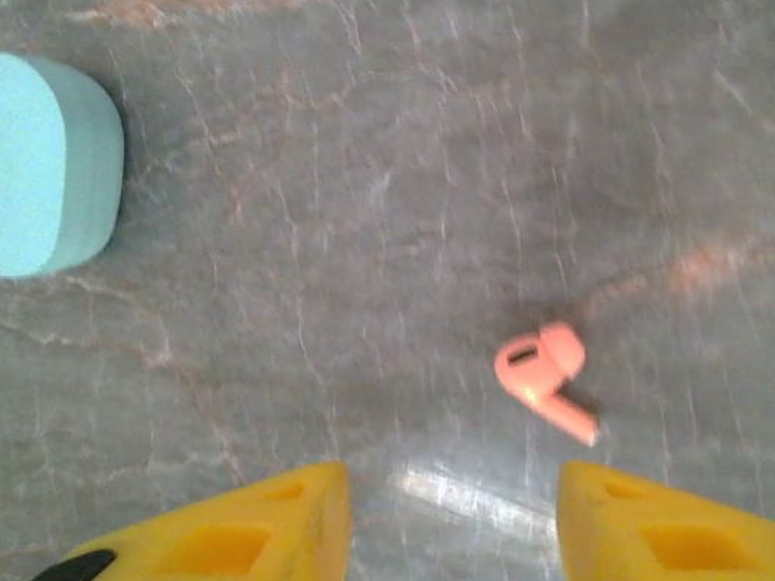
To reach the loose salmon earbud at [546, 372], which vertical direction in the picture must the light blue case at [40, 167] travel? down
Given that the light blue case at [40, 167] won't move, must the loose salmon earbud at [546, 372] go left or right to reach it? left
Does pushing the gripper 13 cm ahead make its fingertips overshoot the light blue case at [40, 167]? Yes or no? yes
